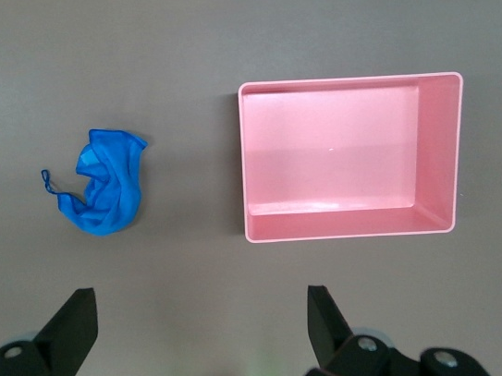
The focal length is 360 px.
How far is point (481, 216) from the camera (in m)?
0.645
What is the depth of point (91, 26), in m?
0.593
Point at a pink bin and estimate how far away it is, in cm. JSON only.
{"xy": [349, 157], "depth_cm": 62.6}
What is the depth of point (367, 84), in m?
0.592
